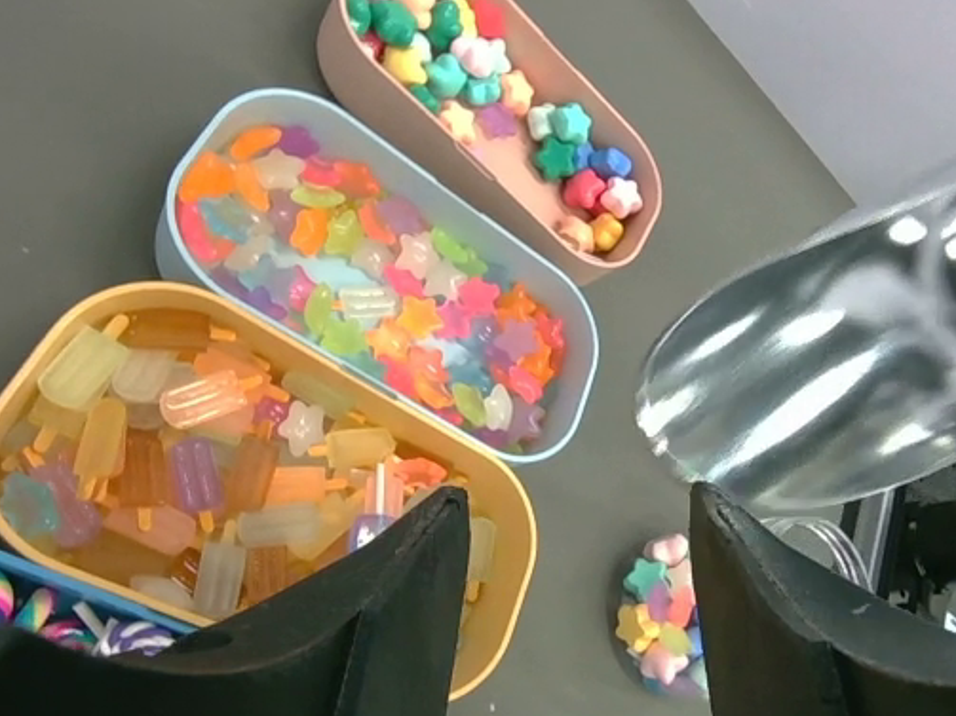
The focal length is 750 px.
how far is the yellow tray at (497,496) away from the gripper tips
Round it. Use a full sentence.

Measured at the fingertips, my distance to the yellow tray at (497,496) is 0.18m.

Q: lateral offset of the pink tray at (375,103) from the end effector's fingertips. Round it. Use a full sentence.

The left-right offset of the pink tray at (375,103) with respect to the end effector is 0.09m to the left.

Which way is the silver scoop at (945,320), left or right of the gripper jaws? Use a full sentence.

Aligning the TCP with the silver scoop at (945,320) requires a shift to the right.

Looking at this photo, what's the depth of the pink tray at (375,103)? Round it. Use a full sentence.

The camera's distance to the pink tray at (375,103) comes out to 0.34m.

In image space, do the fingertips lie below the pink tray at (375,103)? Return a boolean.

True.

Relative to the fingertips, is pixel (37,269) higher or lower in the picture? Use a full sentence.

Pixel (37,269) is higher in the picture.

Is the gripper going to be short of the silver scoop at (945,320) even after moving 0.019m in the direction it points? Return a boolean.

True

